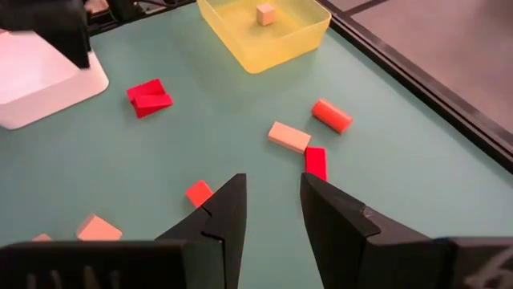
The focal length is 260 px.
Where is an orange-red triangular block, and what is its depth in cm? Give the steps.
Pixel: (198, 193)
Edge pixels: (190, 200), (208, 186)
Size in pixels = √((208 − 190)² + (200 − 186)²) = 23 px
True size ≈ 3.0 cm
Depth = focal length × true size / size in pixels = 260 × 3.0 / 23 = 33.9 cm
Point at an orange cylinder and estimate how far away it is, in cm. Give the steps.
Pixel: (326, 112)
Edge pixels: (314, 104), (348, 127)
Size in pixels = √((348 − 314)² + (127 − 104)²) = 41 px
True size ≈ 6.5 cm
Depth = focal length × true size / size in pixels = 260 × 6.5 / 41 = 41.2 cm
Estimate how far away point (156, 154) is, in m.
0.41
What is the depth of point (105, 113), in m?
0.45
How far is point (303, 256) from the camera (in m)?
0.33
